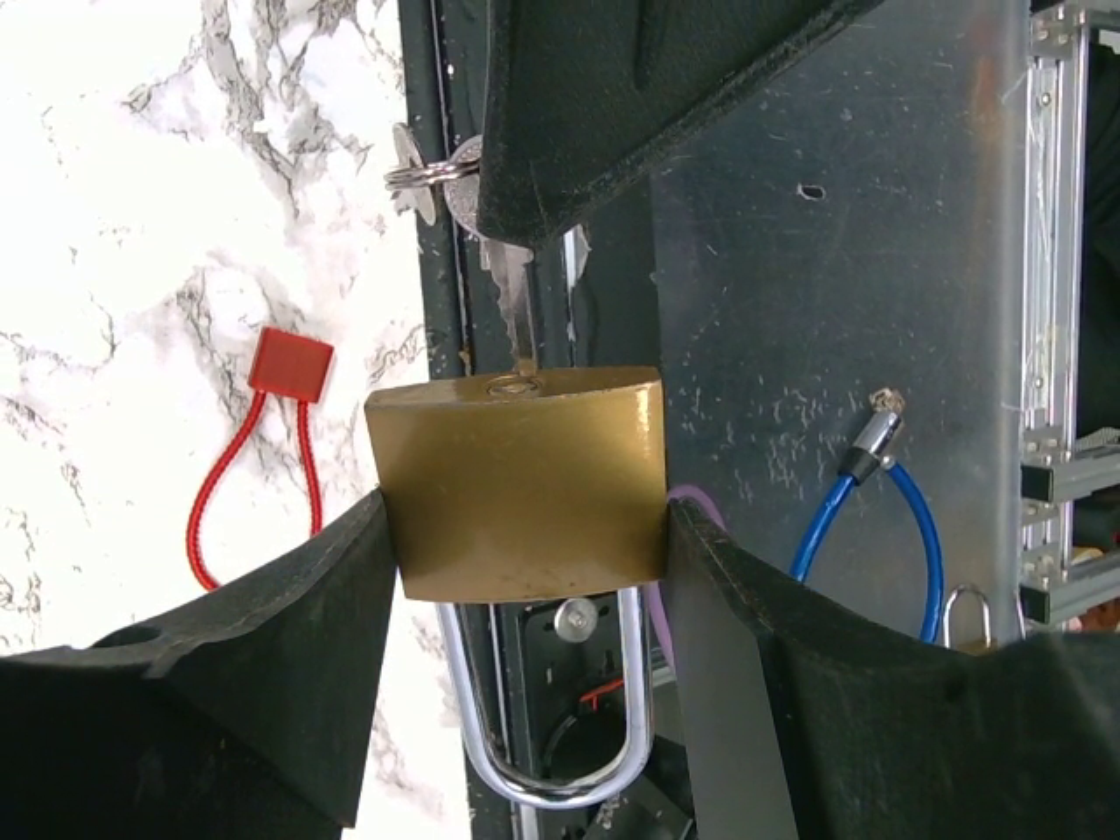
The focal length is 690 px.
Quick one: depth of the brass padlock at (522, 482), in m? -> The brass padlock at (522, 482) sits about 0.129 m away.
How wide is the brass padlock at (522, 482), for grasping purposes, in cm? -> Roughly 5.5 cm.
